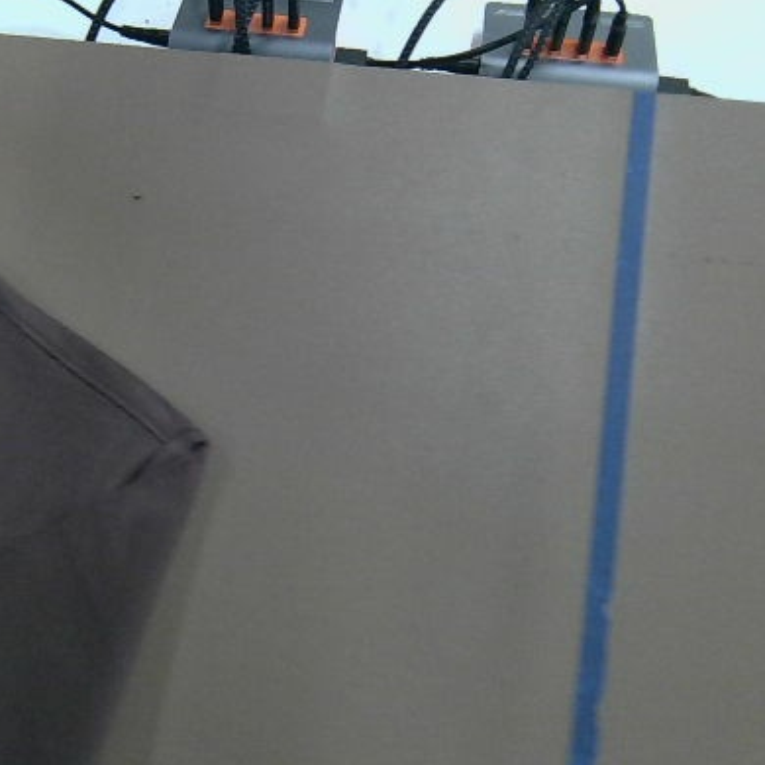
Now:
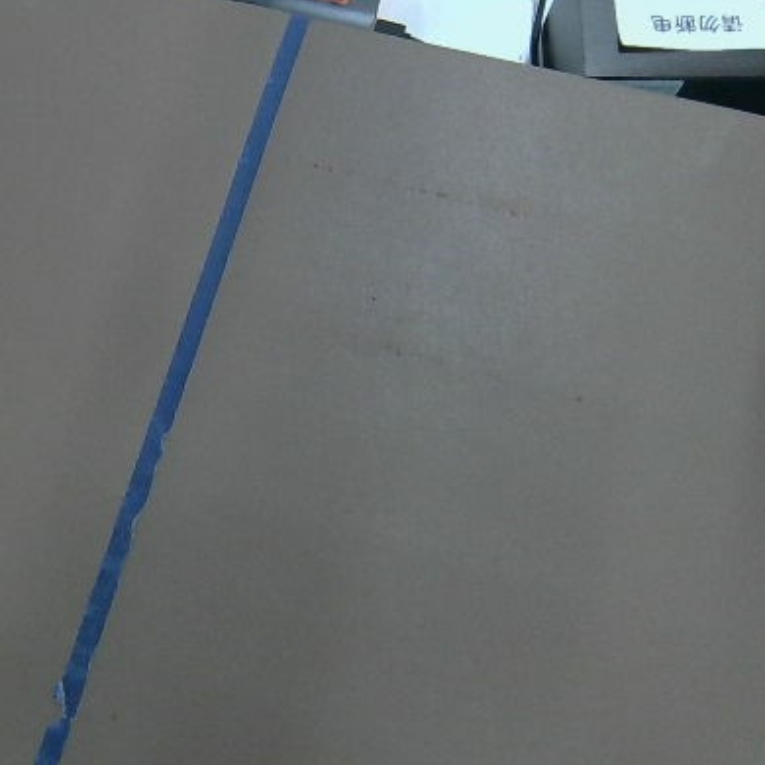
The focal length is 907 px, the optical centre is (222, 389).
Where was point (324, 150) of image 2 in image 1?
[710, 242]
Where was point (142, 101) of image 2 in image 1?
[484, 210]
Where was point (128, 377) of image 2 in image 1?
[550, 537]
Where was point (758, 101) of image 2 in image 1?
out of view
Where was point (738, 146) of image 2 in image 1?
out of view
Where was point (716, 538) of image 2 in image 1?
out of view
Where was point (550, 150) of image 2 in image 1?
out of view
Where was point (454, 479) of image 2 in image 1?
out of view
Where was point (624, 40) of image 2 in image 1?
out of view
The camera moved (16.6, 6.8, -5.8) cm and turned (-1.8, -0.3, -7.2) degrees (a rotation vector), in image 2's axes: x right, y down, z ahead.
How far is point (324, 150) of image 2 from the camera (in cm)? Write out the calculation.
Same point in image 1: (710, 242)
Lens distortion: small
Without the rotation = (710, 242) rotated by (1.8, 0.3, 7.2) degrees = (735, 275)
Disparity in x = 735 - 324 = 411 px
Pixels from centre = 735 - 222 = 513 px
Depth = (focal length · move right - pixels from centre · move ahead) / disparity = (907 · 16.6 - 513 · (-5.8)) / 411 = (15056.2 - (-2975.4)) / 411 = 18031.6 / 411 = 43.9 cm
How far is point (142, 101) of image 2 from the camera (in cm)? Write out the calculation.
Same point in image 1: (484, 210)
Lens distortion: small
Without the rotation = (484, 210) rotated by (1.8, 0.3, 7.2) degrees = (513, 215)
Disparity in x = 513 - 142 = 371 px
Pixels from centre = 513 - 222 = 291 px
Depth = (focal length · move right - pixels from centre · move ahead) / disparity = (907 · 16.6 - 291 · (-5.8)) / 371 = (15056.2 - (-1687.8)) / 371 = 16744 / 371 = 45.1 cm
